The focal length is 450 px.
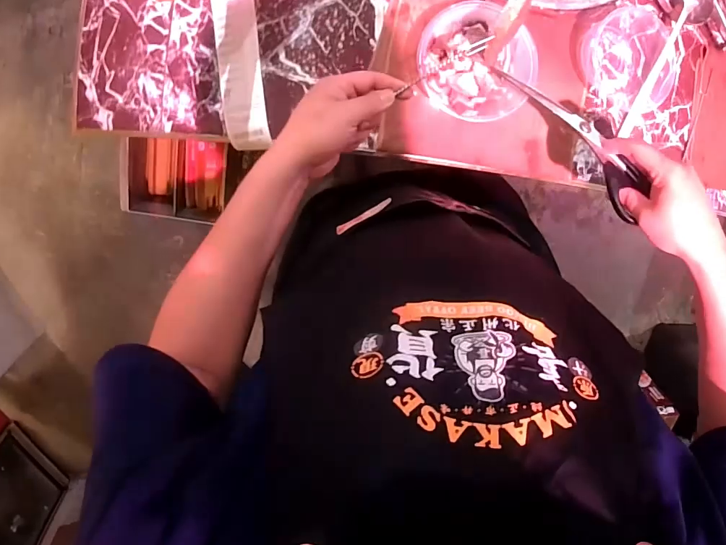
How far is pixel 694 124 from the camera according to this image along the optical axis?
520mm

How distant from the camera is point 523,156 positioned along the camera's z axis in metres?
0.54

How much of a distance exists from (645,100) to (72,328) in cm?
186.3

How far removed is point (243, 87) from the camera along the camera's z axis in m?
0.51

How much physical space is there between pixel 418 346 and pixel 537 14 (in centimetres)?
46.0

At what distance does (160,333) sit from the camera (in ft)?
1.25

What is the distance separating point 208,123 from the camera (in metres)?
0.53

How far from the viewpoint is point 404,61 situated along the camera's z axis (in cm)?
49.7

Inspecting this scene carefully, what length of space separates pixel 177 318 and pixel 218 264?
2.53 inches

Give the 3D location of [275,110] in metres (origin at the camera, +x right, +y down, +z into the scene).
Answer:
(-0.111, -0.199, 0.518)

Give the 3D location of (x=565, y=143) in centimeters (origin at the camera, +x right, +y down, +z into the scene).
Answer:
(27.2, -17.1, 53.4)

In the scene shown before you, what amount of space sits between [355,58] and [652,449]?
506 mm

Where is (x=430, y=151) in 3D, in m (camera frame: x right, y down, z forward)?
(0.086, -0.156, 0.554)

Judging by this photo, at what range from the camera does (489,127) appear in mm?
533

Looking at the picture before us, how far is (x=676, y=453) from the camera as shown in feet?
0.76

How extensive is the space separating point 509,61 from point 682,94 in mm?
313

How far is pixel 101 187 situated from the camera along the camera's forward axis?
130.7 centimetres
